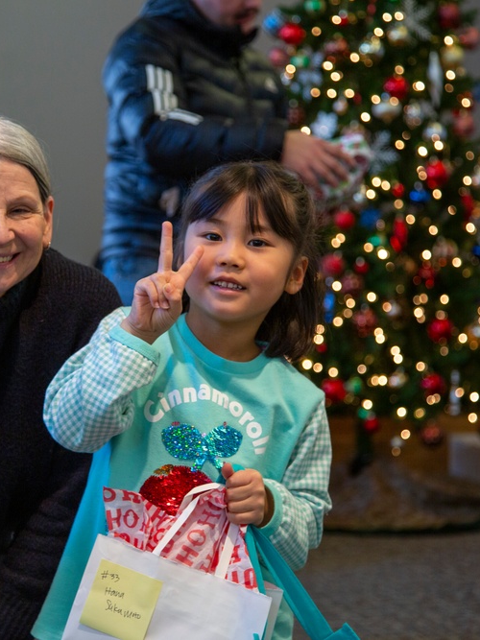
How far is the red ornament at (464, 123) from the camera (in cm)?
394.9
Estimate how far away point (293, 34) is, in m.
3.867
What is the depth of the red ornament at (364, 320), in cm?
381.6
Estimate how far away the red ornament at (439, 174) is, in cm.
384.8
